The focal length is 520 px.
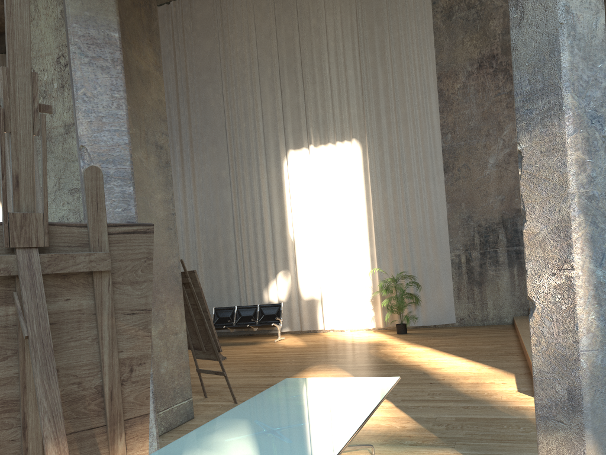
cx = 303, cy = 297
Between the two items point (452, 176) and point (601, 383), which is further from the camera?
point (452, 176)

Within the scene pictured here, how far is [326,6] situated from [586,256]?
11.5 metres

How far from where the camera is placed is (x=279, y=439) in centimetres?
264

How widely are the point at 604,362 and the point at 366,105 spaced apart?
10357mm

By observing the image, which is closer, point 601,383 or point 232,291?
point 601,383

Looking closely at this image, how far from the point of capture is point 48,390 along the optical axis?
118 cm

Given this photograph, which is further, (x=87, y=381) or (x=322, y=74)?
(x=322, y=74)

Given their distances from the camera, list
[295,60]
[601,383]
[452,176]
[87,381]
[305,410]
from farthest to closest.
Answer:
1. [295,60]
2. [452,176]
3. [305,410]
4. [601,383]
5. [87,381]

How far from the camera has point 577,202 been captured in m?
2.47

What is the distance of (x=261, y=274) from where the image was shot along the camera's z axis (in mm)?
12915

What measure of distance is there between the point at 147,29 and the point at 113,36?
6.05ft

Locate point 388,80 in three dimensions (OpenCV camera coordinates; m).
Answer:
(1.90, -4.83, 11.55)

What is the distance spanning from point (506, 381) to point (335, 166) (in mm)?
7629

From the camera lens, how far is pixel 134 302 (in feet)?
4.72

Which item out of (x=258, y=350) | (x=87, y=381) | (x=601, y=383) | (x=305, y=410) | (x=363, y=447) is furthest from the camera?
(x=258, y=350)

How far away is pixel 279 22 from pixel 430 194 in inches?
217

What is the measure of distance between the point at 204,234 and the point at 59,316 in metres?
12.4

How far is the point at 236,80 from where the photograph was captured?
1281cm

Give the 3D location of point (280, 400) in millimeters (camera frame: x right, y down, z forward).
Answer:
(-153, 688, 3502)

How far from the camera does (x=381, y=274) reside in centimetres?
1191

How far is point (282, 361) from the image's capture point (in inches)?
341

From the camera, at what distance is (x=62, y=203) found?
14.5 ft

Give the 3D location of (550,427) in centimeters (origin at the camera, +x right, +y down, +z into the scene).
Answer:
(128, 67, 270)
